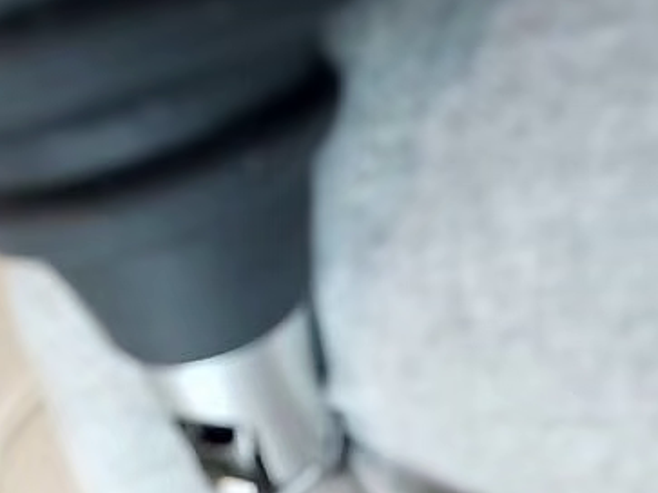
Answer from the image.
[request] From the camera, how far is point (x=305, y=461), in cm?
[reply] The camera is 8.5 centimeters from point (x=305, y=461).
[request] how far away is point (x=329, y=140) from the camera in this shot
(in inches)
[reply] Looks like 3.2 inches.
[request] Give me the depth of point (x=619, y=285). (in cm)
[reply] The camera is 7.9 centimeters from point (x=619, y=285).
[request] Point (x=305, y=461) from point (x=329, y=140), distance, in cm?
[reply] Around 5.0 centimeters.
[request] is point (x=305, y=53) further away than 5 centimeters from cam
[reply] Yes.
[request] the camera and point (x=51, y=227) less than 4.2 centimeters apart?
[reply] No.
